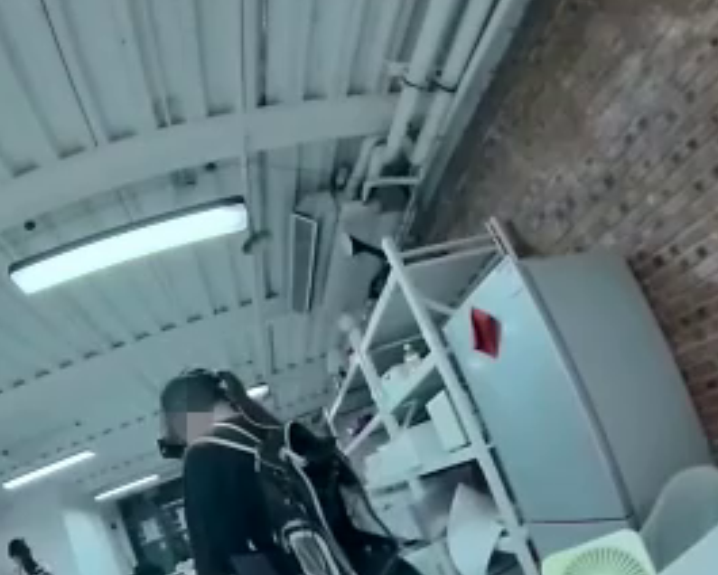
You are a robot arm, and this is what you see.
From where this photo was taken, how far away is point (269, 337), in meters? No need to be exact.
4.13 meters
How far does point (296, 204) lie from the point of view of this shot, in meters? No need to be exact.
2.84 meters
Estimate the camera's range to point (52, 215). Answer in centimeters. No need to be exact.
200 centimeters
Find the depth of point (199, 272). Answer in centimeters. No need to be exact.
303 centimeters
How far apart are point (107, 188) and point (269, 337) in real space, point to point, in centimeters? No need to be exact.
253 centimeters
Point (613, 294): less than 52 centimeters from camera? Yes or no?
No
